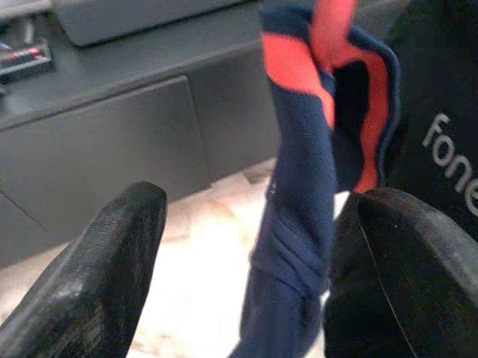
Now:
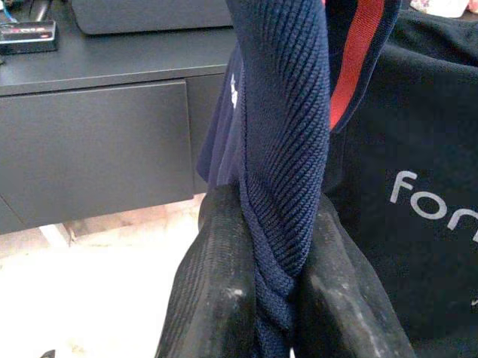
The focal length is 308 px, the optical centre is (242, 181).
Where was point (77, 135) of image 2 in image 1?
[90, 148]
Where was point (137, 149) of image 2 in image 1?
[149, 151]
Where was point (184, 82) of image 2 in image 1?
[185, 78]
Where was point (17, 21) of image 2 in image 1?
[9, 46]
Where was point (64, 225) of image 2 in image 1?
hidden
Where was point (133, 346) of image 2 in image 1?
[180, 334]
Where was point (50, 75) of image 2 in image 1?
[54, 96]
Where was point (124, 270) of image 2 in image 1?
[157, 265]
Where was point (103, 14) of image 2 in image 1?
[90, 23]
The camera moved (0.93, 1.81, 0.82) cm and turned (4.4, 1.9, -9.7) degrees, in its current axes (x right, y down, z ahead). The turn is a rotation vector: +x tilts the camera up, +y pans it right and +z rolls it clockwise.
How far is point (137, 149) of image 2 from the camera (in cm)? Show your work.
Same point in image 1: (149, 151)
Lens distortion: small
Without the rotation = (149, 151) rotated by (-4.4, -1.9, 9.7) degrees = (143, 158)
Shift in y = 158 − 149 = 9 px, too small to triangulate
Depth by eye ≈ 58.6 cm
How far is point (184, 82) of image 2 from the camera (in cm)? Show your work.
Same point in image 1: (185, 78)
Lens distortion: small
Without the rotation = (185, 78) rotated by (-4.4, -1.9, 9.7) degrees = (192, 94)
Shift in y = 94 − 82 = 12 px
Pixels from centre = 94 − 181 = -87 px
Depth = (focal length × move down − pixels from centre × move ahead) ÷ shift = (308 × 1.81 − (-87) × 0.82) ÷ 12 = (557.48 − (-71.34)) ÷ 12 = 628.82 ÷ 12 = 52.4 cm
